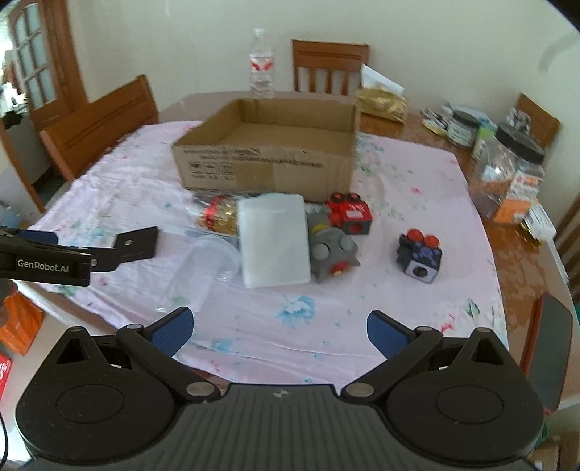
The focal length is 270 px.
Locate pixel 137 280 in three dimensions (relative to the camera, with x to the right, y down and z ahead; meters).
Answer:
(-0.164, 0.037, 0.278)

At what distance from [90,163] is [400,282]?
0.736m

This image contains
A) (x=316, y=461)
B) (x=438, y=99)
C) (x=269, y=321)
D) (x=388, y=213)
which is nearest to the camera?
(x=316, y=461)

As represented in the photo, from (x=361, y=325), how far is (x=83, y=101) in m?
2.298

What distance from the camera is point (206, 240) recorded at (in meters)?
0.252

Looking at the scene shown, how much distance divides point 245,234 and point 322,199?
13.7 cm

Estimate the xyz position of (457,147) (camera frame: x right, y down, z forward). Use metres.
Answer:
(0.410, -0.233, 0.493)

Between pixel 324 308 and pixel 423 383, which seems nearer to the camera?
pixel 423 383

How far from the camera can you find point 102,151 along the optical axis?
58.8 centimetres

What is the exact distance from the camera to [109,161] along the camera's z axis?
1.589 ft

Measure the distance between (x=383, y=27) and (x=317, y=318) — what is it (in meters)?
1.402

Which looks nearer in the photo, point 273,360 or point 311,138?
point 273,360

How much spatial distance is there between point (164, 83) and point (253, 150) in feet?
5.154

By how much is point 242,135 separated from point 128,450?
0.521 m

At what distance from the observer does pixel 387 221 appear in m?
0.329

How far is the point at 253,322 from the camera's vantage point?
0.244 meters

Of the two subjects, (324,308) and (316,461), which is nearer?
(316,461)

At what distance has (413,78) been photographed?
3.484 feet

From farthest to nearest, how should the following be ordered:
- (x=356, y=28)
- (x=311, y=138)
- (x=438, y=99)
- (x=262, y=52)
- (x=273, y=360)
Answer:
(x=438, y=99), (x=356, y=28), (x=262, y=52), (x=311, y=138), (x=273, y=360)

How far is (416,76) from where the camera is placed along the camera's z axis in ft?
3.442

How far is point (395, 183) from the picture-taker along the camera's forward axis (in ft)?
1.269

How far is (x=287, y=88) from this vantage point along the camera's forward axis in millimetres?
1283

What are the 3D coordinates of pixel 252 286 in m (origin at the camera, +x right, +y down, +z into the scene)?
(-0.025, 0.035, 0.245)
